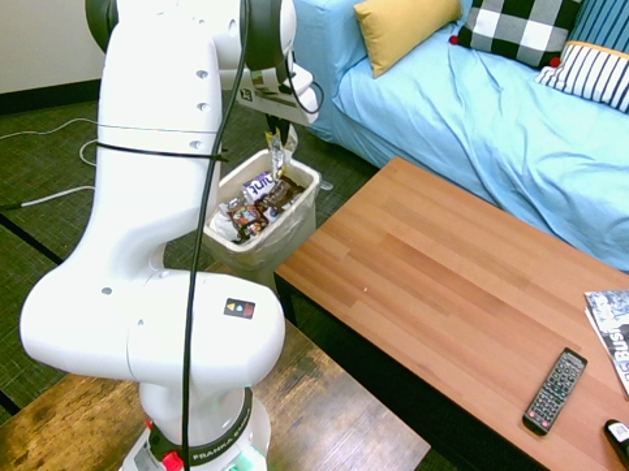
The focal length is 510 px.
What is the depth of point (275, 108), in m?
1.116
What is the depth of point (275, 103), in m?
1.106
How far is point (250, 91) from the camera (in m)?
1.126
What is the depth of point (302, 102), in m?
1.054
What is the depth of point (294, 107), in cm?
108.5
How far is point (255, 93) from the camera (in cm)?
112.0
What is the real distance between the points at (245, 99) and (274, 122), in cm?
8.1
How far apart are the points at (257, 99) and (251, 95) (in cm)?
1.5
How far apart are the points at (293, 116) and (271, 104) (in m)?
0.058
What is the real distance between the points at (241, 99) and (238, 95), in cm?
1.0
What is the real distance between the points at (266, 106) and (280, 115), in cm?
3.9
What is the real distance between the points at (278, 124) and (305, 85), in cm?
14.4
